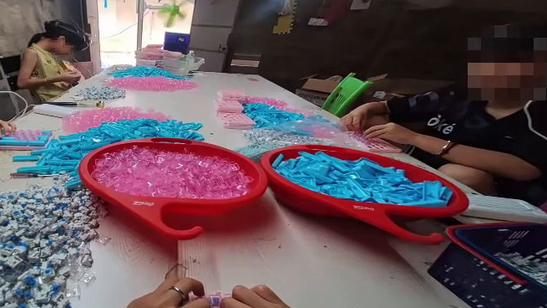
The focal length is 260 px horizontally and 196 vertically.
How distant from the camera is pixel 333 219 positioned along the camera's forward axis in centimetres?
59.4

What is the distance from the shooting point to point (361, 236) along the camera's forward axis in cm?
56.4

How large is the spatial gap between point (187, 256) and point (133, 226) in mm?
113

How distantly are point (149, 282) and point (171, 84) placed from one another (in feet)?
4.59

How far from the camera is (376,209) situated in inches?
18.91

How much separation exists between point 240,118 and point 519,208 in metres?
0.71

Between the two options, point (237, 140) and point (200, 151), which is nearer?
point (200, 151)

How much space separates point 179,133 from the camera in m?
0.75

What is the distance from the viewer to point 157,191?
1.302 ft

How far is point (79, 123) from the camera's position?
2.225 ft

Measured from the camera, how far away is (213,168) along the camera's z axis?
52.8cm

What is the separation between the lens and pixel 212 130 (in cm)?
92.0

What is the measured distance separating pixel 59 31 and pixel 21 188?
152.6cm

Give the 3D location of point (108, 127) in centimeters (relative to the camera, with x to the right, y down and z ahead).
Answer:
(-42.3, -10.0, 60.8)

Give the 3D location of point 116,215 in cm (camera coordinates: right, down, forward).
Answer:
(-26.0, 14.3, 39.2)

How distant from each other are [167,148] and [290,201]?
0.28 metres

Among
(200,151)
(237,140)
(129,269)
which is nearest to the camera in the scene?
(129,269)

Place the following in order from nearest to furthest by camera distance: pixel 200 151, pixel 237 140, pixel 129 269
pixel 129 269
pixel 200 151
pixel 237 140

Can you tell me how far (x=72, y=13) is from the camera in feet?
7.51

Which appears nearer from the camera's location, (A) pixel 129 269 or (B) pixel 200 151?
(A) pixel 129 269

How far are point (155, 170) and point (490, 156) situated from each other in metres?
0.89

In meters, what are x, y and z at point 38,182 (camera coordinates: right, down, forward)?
(-0.454, 0.076, 0.395)
